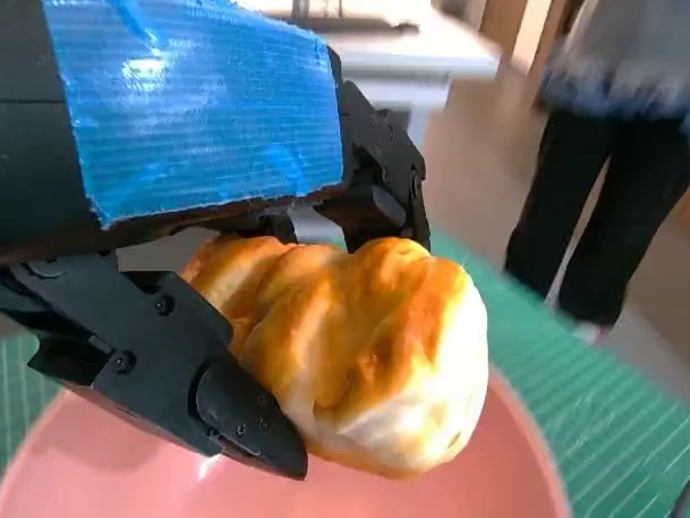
- Tell me how much more distant the spot at pixel (x=128, y=480) is than the spot at pixel (x=56, y=499). I need it in metres. Format: JSON
- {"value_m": 0.035}
- What distance is the spot at pixel (x=672, y=107) from the camera at, in metres? Format: JSON
- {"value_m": 0.875}
- The spot at pixel (x=621, y=398) vs the spot at pixel (x=94, y=453): is the first one nearer the camera? Format: JSON
- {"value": false}
- Need the farther of the spot at pixel (x=343, y=498) and the spot at pixel (x=586, y=149) from the camera. Format: JSON
- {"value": "spot at pixel (x=586, y=149)"}
- how far is it the spot at pixel (x=343, y=498) to the spot at pixel (x=672, y=107)
I need it in metres. Format: JSON
- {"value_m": 1.006}
- need distance the spot at pixel (x=56, y=499) to the spot at pixel (x=128, y=480)
I need it in metres. Format: JSON
- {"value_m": 0.038}
